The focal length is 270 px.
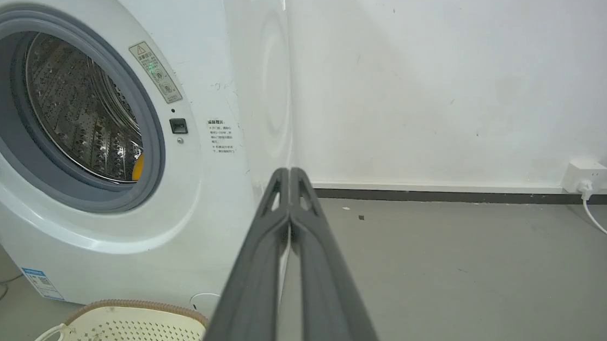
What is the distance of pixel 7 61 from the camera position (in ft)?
1.23

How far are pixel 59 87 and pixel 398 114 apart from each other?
3.024 ft

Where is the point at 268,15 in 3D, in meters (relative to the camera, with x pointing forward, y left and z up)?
(0.467, 0.064, 0.280)

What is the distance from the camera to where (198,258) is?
0.47m

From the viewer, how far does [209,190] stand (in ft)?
1.27

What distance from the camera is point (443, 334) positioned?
58.7 cm

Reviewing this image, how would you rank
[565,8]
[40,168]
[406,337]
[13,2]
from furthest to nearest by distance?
[565,8], [406,337], [40,168], [13,2]

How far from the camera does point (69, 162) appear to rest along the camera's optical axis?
20.33 inches

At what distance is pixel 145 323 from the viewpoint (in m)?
0.50

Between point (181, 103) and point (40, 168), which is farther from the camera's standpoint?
point (40, 168)

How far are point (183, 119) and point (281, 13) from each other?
0.41 m

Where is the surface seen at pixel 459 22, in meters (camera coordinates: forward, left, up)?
(0.694, -0.401, 0.384)

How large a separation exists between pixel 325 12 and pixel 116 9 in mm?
551

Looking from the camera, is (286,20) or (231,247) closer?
(231,247)

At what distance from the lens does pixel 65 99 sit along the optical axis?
62.8cm

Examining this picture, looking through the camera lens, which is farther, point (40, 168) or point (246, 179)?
point (40, 168)

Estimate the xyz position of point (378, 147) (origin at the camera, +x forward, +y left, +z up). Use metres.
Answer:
(0.884, -0.239, 0.077)

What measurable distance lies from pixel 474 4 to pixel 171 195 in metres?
0.83

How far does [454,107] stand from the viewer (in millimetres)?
804

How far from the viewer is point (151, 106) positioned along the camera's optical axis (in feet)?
1.16

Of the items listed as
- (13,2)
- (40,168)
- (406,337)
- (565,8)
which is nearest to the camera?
(13,2)

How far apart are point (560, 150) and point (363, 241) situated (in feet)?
2.18

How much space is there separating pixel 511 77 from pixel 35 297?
1440mm
